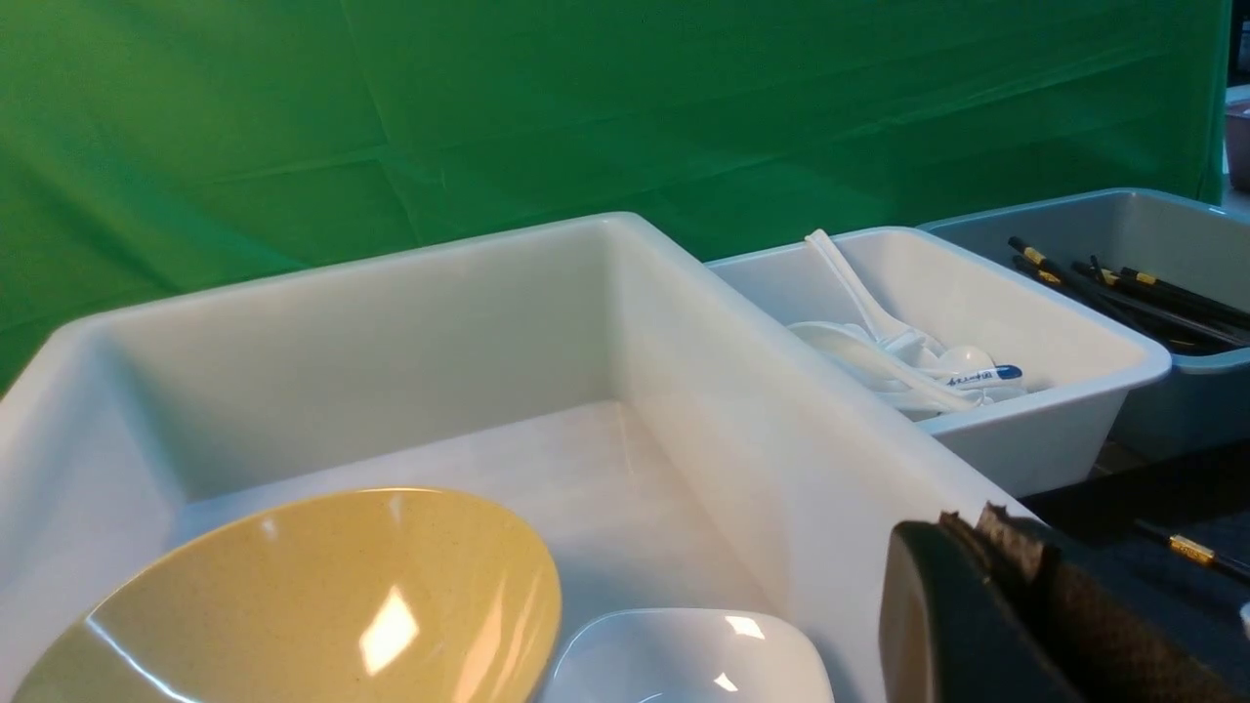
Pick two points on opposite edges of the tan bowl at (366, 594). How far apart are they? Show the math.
Physical span ≈ 21.2 cm
Edges: (110, 596), (560, 596)
Span in the image = 560 - 110 = 450 px
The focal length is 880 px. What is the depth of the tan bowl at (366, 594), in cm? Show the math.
Distance = focal length · physical span / span in the image = 880 · 21.2 / 450 = 41.5 cm
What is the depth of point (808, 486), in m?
0.406
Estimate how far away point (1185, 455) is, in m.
0.543
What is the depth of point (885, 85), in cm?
69.3
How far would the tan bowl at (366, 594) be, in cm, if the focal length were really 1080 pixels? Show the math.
Distance = focal length · physical span / span in the image = 1080 · 21.2 / 450 = 50.9 cm
